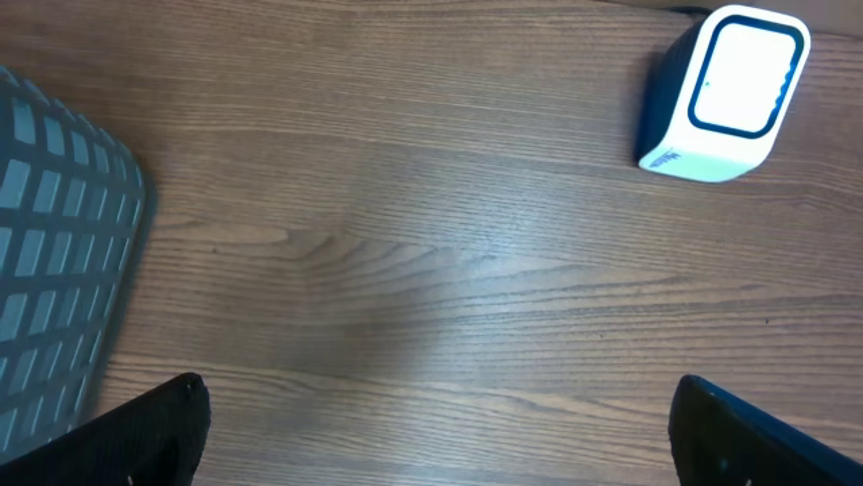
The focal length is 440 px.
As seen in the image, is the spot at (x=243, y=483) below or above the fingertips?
The spot at (x=243, y=483) appears below the fingertips in the image.
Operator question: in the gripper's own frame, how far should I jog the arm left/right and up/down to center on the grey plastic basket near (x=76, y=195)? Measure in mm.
Move 227 millimetres to the left and 20 millimetres down.
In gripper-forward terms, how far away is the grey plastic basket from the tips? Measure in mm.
About 189 millimetres along the axis.
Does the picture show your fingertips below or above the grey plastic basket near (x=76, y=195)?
The fingertips appear below the grey plastic basket near (x=76, y=195) in the picture.
